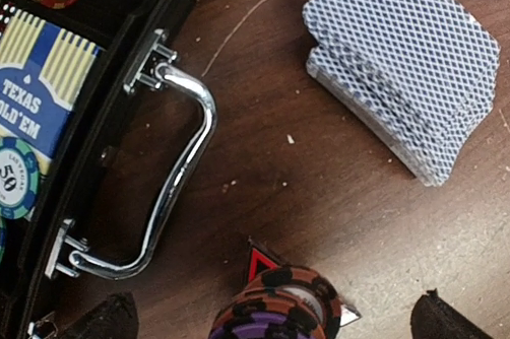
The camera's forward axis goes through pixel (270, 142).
(1) How is the disc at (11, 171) positioned relative to the gripper's fingertips? Answer with x, y, z in millimetres, where the camera axes are x right, y down, z forward.
Solution: (-124, -39, 37)
